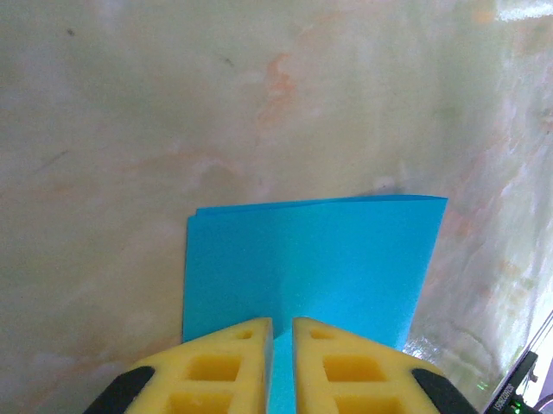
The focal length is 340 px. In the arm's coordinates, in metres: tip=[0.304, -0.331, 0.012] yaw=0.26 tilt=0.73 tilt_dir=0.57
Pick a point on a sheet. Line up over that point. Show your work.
Sheet: pixel (320, 259)
Where the gripper would land: (280, 312)
Offset right in the image: about 0.011 m
Offset up in the image: about 0.015 m
Image right, in the arm's axes = (cos(yaw), sin(yaw)) = (cos(0.26), sin(0.26)) = (0.966, 0.257)
Image up, in the arm's axes = (-sin(yaw), cos(yaw)) = (-0.257, 0.966)
Move = offset right * image right + offset up * image up = 0.011 * (0.966, 0.257) + 0.015 * (-0.257, 0.966) = (0.007, 0.017) m
Goal = tip + move = (0.304, -0.331) + (0.007, 0.017) = (0.311, -0.314) m
Distance to move = sqrt(0.007^2 + 0.017^2) = 0.018 m
Lined up before the move (within 0.02 m)? 0.018 < 0.02, so yes
